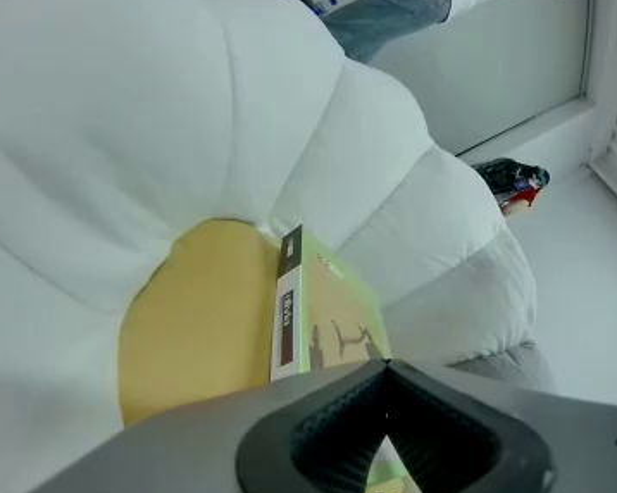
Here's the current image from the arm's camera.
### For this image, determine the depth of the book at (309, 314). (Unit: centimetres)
Around 19.2 centimeters

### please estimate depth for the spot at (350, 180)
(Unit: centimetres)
Around 32.8 centimeters

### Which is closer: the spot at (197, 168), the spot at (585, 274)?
The spot at (197, 168)

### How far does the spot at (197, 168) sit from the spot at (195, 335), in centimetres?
Around 10.4 centimeters

